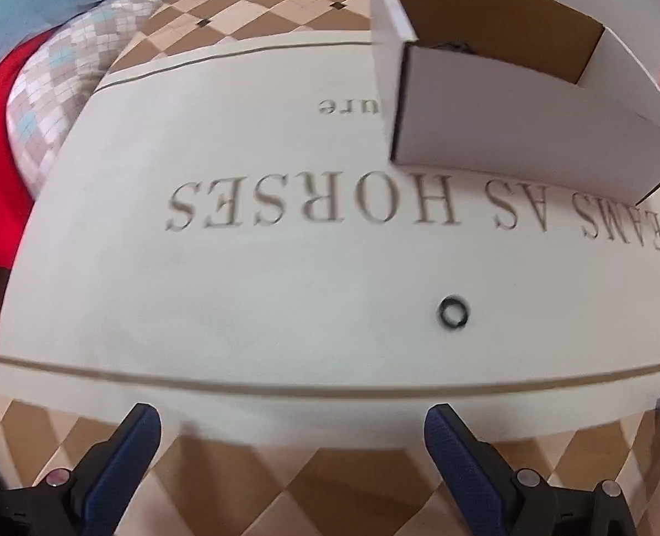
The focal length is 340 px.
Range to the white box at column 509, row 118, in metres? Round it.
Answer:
Around 0.12 metres
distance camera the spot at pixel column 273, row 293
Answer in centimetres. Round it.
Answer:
Around 14 centimetres
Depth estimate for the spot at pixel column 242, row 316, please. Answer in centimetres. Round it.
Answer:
Around 14 centimetres
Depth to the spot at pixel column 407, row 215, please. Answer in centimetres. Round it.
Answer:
Around 15 centimetres
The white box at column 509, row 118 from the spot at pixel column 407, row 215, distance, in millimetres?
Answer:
Around 67 millimetres
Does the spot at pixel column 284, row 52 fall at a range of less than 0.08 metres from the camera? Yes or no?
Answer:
No
